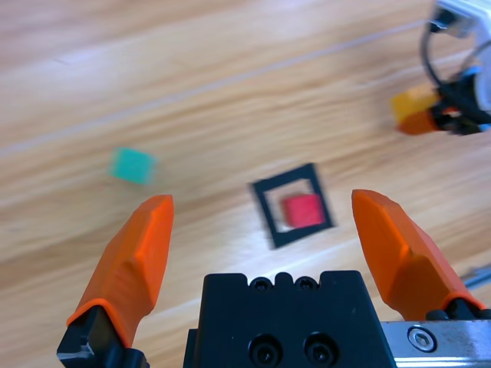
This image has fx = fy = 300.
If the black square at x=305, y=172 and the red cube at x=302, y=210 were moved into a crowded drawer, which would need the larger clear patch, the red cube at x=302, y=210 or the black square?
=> the black square
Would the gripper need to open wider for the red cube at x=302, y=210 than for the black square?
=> no
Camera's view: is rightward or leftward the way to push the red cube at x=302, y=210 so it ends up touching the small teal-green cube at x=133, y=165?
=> leftward
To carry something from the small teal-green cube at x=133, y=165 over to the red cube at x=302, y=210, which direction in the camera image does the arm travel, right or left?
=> right
